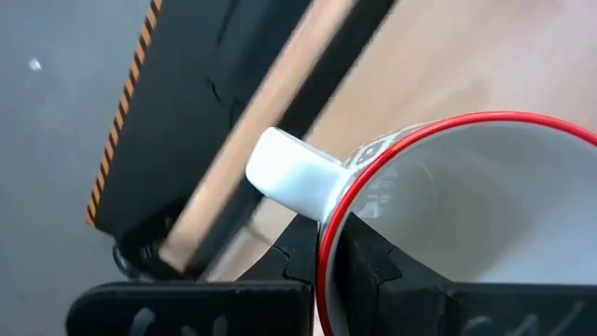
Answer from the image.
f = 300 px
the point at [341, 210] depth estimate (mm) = 77
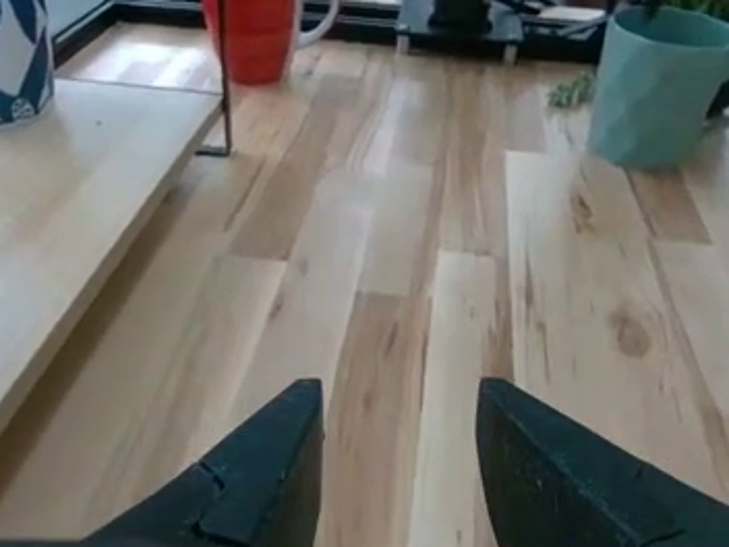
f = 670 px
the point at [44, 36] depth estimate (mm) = 419
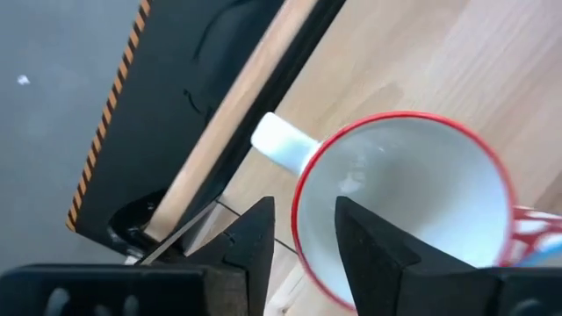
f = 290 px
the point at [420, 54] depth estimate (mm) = 200
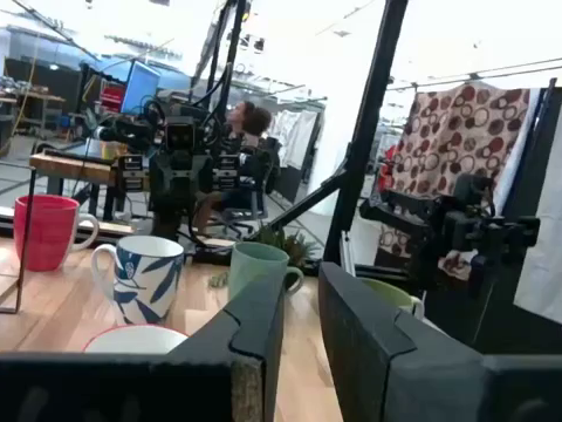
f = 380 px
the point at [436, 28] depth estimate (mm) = 3652
